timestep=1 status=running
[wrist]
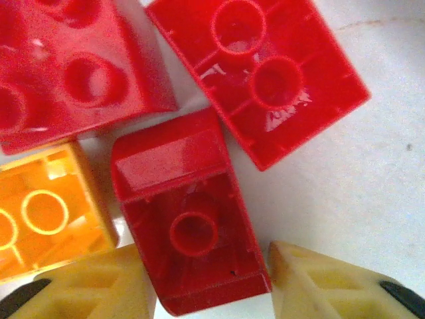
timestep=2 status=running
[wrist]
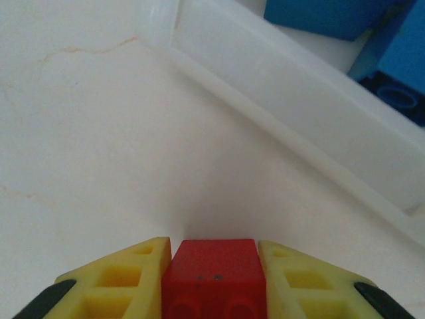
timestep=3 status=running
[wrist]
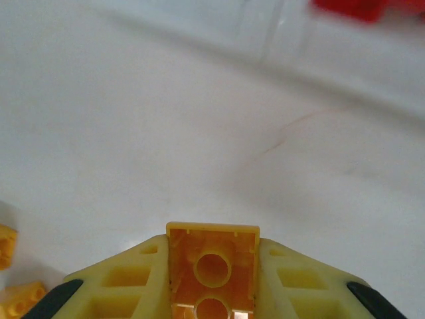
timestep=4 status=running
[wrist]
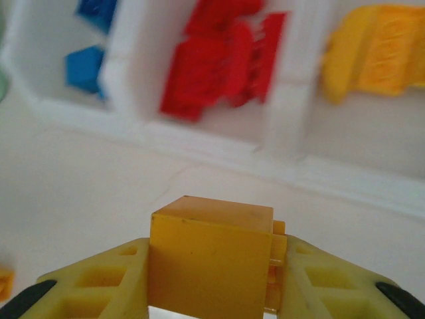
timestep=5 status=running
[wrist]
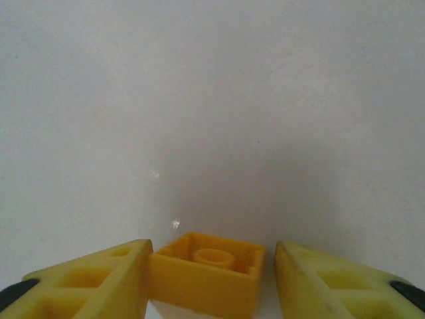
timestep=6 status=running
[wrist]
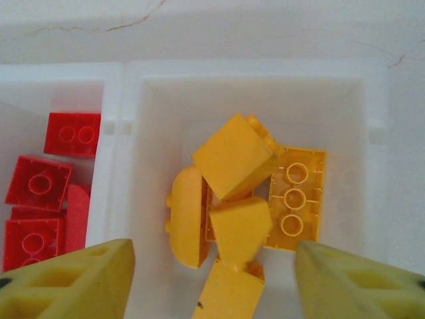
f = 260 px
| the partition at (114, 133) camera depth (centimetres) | 12.5 |
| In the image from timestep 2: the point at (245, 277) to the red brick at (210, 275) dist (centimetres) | 1.0 |
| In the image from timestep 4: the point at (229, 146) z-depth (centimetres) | 18.7 |
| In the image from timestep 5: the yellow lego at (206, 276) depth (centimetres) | 7.1 |
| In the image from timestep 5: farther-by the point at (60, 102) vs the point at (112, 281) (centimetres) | 6.7 |
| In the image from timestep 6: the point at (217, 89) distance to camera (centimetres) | 13.6 |
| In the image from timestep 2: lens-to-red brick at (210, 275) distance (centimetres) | 7.6 |
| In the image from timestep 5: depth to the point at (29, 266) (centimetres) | 13.2 |
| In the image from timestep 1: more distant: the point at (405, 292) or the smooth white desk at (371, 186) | smooth white desk at (371, 186) |
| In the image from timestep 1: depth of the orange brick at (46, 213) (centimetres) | 7.5 |
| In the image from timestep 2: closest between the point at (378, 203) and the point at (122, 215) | point at (378, 203) |
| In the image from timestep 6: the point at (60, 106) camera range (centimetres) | 17.9 |
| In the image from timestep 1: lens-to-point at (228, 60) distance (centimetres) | 5.9 |
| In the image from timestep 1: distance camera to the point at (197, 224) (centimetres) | 7.5 |
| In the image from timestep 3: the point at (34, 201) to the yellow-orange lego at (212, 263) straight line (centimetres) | 17.9 |
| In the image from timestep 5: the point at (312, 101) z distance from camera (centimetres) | 9.6 |
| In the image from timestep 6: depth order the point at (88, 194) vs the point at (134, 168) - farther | point at (88, 194) |
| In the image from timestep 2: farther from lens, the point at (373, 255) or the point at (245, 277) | point at (373, 255) |
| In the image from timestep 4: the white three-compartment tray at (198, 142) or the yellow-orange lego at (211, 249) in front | yellow-orange lego |
